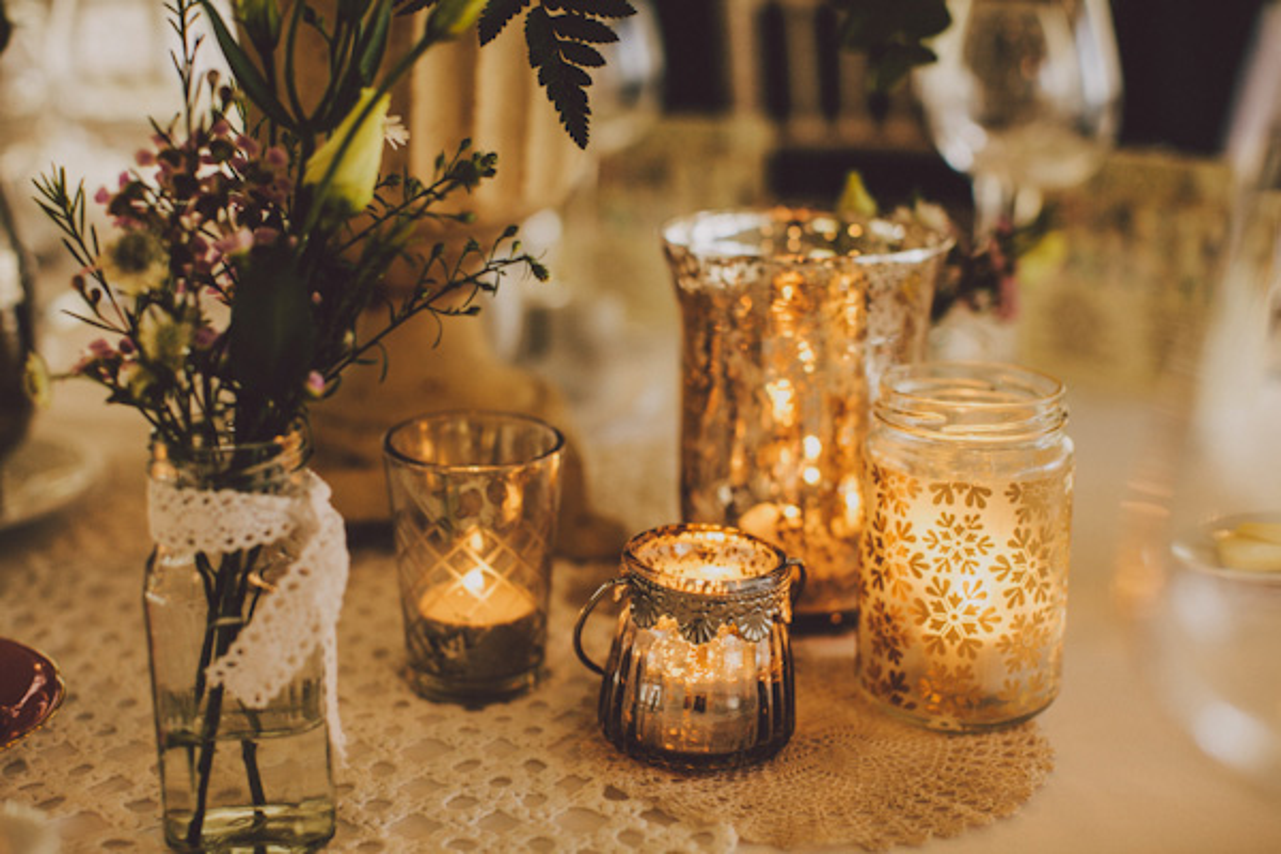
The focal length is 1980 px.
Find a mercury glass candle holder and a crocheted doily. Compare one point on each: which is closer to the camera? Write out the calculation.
Mercury glass candle holder: pixel (793, 374), depth ≈ 80.1 cm
Crocheted doily: pixel (857, 773), depth ≈ 71.8 cm
Comparison: 71.8 < 80.1
Answer: crocheted doily
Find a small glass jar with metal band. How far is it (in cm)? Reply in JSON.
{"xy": [699, 650], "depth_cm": 70.6}
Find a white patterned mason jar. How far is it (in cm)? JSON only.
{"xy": [966, 543], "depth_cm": 73.4}
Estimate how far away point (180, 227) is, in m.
0.623
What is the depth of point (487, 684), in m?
0.772
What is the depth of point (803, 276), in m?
0.781
